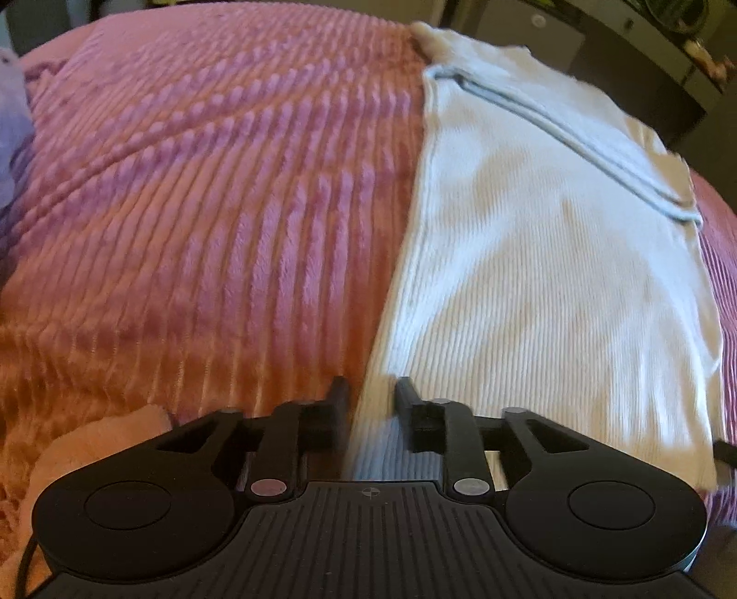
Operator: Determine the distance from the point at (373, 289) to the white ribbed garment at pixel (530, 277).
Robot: 3.9 inches
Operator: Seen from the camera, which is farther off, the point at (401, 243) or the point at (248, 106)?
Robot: The point at (248, 106)
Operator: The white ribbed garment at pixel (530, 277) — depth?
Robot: 7.8 inches
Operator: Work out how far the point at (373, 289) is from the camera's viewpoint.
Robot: 7.3 inches
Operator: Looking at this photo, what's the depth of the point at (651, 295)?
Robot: 8.3 inches
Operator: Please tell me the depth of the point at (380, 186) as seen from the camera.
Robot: 8.6 inches
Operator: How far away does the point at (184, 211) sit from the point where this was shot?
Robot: 7.2 inches
